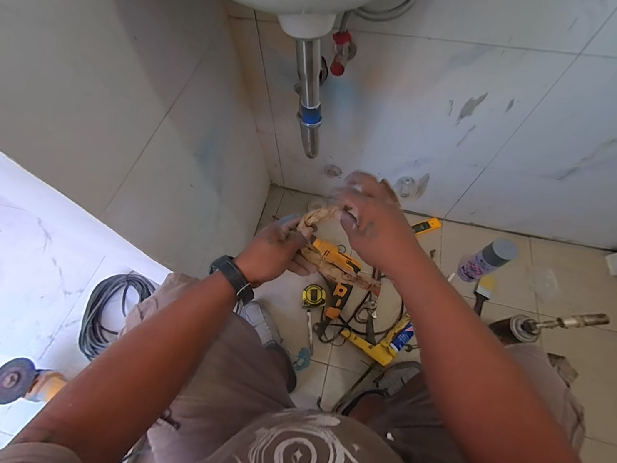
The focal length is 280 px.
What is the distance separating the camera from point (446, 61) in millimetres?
546

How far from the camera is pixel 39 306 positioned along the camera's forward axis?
855 millimetres

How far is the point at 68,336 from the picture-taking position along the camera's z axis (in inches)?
32.01

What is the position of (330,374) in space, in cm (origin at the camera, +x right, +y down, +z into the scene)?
(6.2, 40.2, 77.2)

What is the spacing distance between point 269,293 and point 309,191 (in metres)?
0.40

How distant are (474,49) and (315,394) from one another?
86.5cm

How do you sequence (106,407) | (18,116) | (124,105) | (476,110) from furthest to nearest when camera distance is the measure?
1. (476,110)
2. (124,105)
3. (106,407)
4. (18,116)

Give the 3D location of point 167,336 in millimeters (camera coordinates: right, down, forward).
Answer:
(-162, 120, 317)

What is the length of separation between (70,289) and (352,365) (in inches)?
36.05

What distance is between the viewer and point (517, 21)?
0.47 meters

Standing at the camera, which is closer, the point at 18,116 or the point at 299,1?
the point at 18,116

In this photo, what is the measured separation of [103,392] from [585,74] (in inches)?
34.91

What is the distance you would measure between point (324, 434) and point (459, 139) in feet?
2.28

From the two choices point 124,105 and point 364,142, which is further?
point 364,142

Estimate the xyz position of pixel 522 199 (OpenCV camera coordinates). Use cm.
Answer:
(62.7, -9.3, 80.9)

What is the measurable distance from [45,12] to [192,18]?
0.851 feet

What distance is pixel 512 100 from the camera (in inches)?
22.80

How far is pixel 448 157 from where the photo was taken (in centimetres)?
74.7

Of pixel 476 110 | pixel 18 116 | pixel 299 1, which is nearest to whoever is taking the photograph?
pixel 18 116

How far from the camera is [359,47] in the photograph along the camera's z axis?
22.08 inches

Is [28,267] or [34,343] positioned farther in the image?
[28,267]

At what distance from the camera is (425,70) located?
1.878ft

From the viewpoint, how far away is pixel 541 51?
1.638ft
